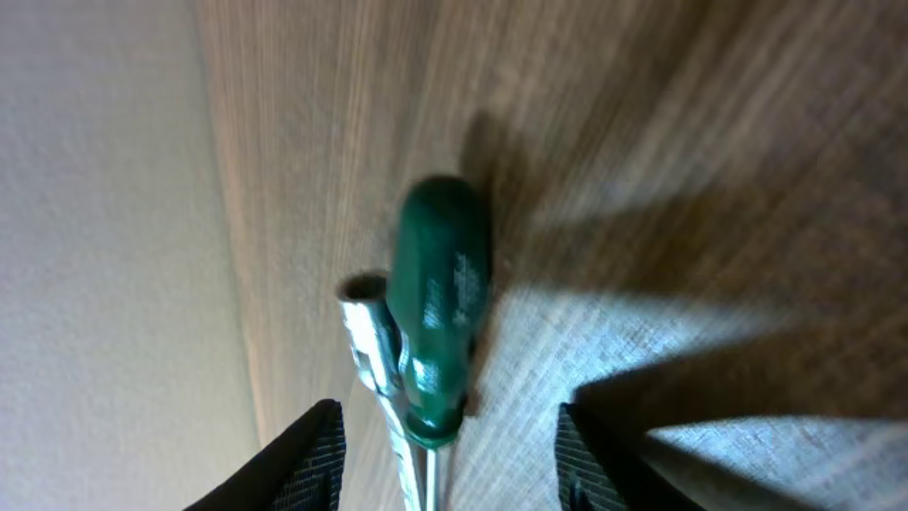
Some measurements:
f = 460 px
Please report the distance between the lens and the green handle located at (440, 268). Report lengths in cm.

9 cm

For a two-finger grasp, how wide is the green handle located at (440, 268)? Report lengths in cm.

2 cm

